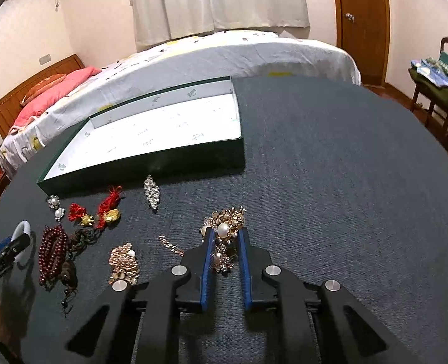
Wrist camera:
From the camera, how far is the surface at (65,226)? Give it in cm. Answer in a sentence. Relative to the camera, the surface at (65,226) sits at a depth of 17.7cm.
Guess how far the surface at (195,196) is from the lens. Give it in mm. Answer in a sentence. The z-distance from the camera to the surface at (195,196) is 179mm.
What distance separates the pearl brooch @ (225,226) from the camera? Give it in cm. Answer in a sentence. Along the camera's viewing axis, the pearl brooch @ (225,226) is 13.2cm out.
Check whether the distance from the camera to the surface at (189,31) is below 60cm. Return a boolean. false
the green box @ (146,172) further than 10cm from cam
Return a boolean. true
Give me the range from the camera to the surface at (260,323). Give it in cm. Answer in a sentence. In this image, the depth of the surface at (260,323) is roughly 9.6cm.
